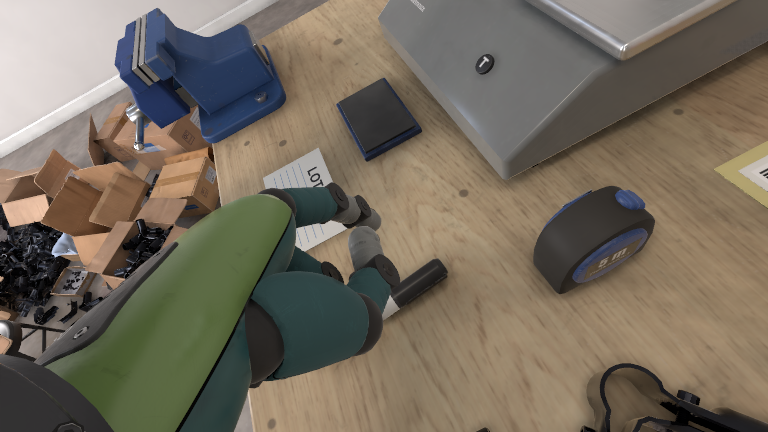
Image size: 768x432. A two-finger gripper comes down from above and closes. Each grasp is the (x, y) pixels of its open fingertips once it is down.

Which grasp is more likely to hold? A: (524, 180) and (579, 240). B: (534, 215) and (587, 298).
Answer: B

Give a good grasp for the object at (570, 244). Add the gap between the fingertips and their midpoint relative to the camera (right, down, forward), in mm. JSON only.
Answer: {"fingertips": [[559, 205], [625, 273]], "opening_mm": 62, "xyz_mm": [140, 14, 252]}

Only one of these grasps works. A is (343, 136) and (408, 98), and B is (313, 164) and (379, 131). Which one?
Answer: A

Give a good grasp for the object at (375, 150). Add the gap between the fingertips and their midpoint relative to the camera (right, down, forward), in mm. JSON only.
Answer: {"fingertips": [[343, 137], [410, 100]], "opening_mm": 90, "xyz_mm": [-8, -114, 433]}

